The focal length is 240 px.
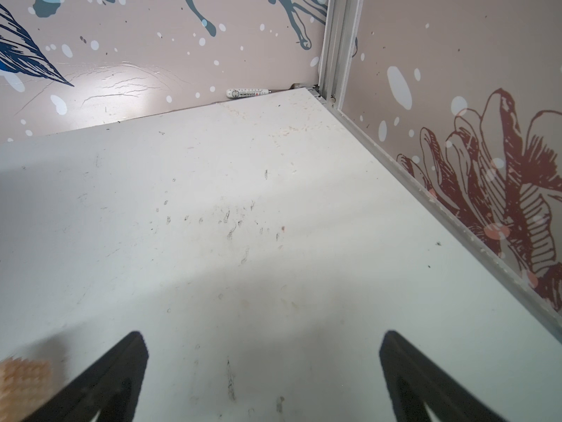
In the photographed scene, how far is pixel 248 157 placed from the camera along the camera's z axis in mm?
302

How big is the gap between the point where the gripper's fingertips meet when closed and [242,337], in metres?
0.084

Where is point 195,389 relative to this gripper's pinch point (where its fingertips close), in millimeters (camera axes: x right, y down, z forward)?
(-48, 57, 53)

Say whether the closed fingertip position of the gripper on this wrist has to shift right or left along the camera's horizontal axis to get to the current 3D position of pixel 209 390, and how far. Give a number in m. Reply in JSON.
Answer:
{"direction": "left", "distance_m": 0.039}

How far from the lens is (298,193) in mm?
263

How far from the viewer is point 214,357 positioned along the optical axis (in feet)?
0.524

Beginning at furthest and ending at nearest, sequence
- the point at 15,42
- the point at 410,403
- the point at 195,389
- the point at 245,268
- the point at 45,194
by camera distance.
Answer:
the point at 15,42 → the point at 45,194 → the point at 245,268 → the point at 195,389 → the point at 410,403

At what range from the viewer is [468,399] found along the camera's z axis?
2.64 inches

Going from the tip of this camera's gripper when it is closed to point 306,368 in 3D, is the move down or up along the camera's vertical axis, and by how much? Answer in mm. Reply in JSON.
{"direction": "down", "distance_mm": 47}

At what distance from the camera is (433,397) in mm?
71

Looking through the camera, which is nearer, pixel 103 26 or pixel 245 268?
pixel 245 268

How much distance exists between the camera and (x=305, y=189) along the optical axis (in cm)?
26.7

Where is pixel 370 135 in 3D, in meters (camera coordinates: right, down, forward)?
(0.152, -0.121, 0.422)

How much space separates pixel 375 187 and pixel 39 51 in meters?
0.491

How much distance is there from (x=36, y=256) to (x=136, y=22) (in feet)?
1.086

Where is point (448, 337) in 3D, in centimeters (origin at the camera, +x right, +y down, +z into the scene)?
(11.7, 8.3, 17.7)

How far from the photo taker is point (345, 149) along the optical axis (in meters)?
0.316

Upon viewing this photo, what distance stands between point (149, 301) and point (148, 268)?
0.029 m

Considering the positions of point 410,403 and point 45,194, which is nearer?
point 410,403

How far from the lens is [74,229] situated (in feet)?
0.724

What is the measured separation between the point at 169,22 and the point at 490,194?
47.7 centimetres

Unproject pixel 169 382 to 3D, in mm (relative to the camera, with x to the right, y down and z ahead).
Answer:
(-73, 104, 150)

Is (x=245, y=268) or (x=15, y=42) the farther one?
(x=15, y=42)

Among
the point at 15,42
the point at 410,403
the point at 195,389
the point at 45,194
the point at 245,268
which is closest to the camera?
the point at 410,403

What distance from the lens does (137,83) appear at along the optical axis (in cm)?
37.6

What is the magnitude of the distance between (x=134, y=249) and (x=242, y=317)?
0.119 m

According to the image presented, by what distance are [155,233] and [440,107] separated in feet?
1.136
